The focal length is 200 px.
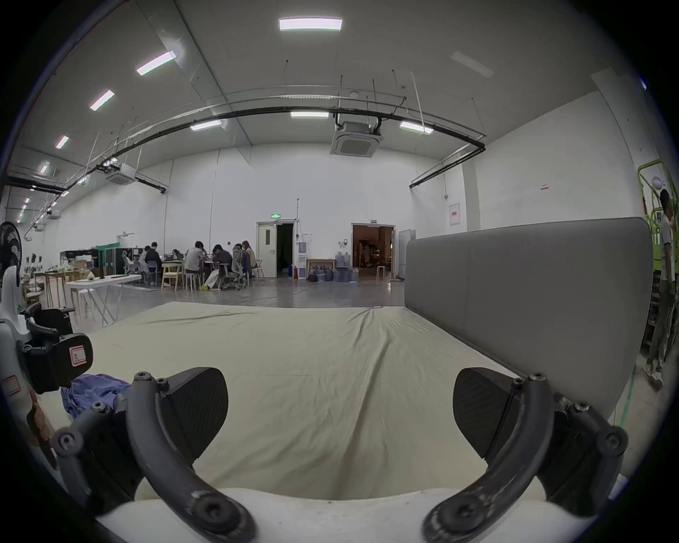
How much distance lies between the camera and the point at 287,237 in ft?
24.06

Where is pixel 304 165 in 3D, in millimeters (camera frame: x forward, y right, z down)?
(6833, -1321, -4013)

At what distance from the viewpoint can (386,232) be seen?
25.473 ft

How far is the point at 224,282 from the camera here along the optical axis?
4473mm

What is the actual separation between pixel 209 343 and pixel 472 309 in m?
1.15

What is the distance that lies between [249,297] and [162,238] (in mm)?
6257

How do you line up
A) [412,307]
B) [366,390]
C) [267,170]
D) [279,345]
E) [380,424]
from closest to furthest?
[380,424], [366,390], [279,345], [412,307], [267,170]

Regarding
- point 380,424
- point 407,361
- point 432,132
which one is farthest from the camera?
point 432,132

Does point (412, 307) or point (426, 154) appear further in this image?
point (426, 154)

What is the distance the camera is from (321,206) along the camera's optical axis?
23.170 feet

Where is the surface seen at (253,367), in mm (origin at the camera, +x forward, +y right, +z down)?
(603, -295, 332)

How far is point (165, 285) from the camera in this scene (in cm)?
428.4

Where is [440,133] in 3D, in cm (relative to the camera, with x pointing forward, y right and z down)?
(535.0, 354.0, -481.2)

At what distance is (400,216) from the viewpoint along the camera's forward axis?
7439 millimetres

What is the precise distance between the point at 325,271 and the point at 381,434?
6.28 meters

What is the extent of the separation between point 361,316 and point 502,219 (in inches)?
271.65

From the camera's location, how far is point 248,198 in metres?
6.69

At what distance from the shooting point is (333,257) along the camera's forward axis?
23.803ft

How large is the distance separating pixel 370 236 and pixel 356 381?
763.8cm

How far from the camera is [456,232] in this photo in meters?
7.05

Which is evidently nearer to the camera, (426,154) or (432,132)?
(432,132)

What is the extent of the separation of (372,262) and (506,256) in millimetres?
7786

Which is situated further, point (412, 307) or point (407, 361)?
point (412, 307)
